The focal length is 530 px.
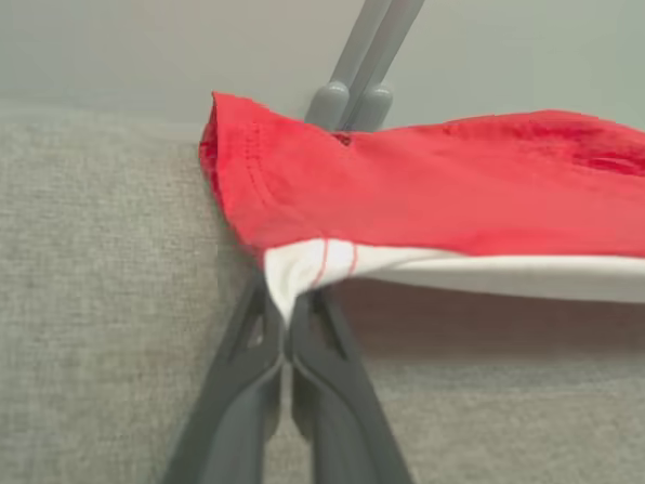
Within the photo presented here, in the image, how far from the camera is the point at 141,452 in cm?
8.6

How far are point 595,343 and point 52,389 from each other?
0.14 m

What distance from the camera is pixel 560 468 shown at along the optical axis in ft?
0.39

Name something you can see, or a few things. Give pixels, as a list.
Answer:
- garment (528,173)

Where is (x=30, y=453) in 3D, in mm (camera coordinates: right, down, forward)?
(-45, 33, 77)

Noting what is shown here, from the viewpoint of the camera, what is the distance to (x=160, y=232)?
12.3cm

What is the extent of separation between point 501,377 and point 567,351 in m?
0.03

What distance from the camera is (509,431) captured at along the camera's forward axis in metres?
0.12

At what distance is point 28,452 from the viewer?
77 mm

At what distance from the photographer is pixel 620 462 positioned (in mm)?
129

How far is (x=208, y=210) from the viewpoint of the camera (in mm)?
139

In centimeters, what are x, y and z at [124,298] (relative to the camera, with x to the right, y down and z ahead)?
(-4.0, 1.2, 10.5)

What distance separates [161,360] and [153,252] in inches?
1.11

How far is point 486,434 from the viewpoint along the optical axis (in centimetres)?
11.7
